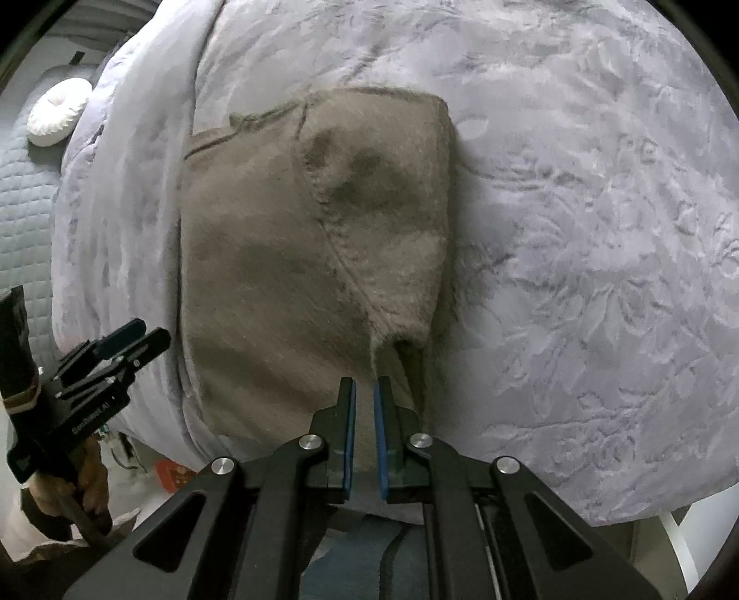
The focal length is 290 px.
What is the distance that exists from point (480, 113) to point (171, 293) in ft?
1.110

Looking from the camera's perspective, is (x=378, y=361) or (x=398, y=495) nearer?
(x=398, y=495)

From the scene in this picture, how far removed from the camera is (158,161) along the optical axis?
275 millimetres

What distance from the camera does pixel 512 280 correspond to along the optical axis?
136 mm

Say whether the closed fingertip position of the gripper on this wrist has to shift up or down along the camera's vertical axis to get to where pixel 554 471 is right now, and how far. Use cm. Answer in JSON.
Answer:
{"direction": "down", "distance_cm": 6.3}

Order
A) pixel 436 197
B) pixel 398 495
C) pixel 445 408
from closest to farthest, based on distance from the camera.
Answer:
pixel 398 495
pixel 436 197
pixel 445 408

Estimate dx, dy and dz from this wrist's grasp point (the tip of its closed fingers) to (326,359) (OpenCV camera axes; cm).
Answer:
(-2.1, -1.2, 2.5)

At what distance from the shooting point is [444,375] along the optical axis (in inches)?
6.11

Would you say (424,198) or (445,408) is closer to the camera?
(424,198)

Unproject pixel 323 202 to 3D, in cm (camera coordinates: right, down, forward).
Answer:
(-2.1, -5.9, 14.1)

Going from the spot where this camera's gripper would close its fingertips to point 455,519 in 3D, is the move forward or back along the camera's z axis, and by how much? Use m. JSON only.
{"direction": "back", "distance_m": 0.082}

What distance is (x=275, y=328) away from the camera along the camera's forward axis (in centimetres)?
16.0

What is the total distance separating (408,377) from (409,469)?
7.3cm

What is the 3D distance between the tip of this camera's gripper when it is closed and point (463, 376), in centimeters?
6.0

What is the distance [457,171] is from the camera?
0.145 m

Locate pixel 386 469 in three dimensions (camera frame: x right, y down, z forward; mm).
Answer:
(7, 42, 71)

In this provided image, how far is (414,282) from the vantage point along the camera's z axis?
12.7 cm

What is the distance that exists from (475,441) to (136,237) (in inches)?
17.82

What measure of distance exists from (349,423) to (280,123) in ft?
0.629

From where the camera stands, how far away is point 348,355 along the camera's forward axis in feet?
0.487

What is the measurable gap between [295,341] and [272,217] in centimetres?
7.3

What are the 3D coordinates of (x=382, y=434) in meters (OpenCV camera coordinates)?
(0.006, 0.037, 0.084)

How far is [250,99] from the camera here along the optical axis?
220 mm

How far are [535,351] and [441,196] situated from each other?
0.095 meters

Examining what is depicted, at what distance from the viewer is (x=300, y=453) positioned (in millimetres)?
71

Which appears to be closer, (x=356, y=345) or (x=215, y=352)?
(x=356, y=345)

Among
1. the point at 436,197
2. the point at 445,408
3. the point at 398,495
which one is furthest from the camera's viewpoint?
the point at 445,408
